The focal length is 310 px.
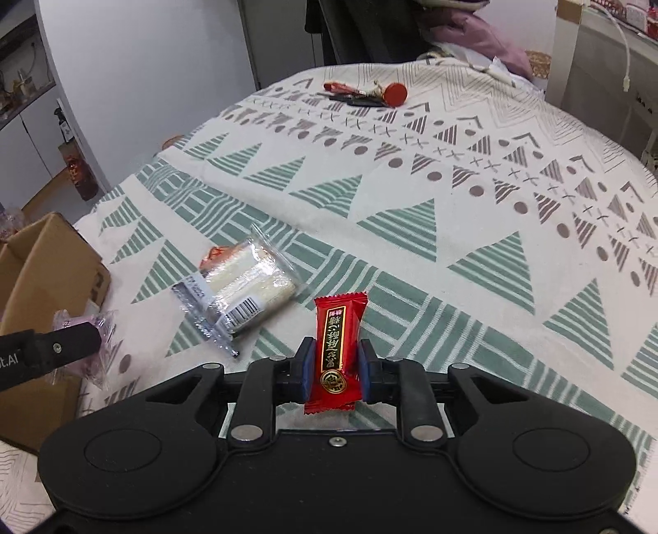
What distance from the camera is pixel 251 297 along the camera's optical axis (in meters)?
0.19

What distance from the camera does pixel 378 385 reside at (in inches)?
3.61

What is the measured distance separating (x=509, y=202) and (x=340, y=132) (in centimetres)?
22.7

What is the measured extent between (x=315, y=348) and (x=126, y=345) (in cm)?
18.7

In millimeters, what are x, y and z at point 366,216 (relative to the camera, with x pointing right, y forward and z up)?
(24, 256, 45)

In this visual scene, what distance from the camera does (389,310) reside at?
198mm

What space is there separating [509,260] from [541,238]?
0.05 m

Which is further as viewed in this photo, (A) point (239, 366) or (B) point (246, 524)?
(A) point (239, 366)

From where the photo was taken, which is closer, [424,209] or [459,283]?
[459,283]

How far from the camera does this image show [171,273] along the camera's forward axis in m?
0.26

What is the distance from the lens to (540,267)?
0.20 meters

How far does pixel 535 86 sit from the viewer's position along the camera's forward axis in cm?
49.0

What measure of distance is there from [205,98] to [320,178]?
1319mm

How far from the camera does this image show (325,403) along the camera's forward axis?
0.399ft

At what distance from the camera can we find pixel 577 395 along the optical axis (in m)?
0.14

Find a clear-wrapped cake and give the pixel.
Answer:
(247, 284)

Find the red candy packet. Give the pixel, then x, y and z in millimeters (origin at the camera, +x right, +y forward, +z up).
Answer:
(337,345), at (0, 129, -32)

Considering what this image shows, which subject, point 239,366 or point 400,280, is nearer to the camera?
point 239,366

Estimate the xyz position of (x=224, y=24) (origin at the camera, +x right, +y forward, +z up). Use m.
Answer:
(-0.541, 1.033, 1.177)
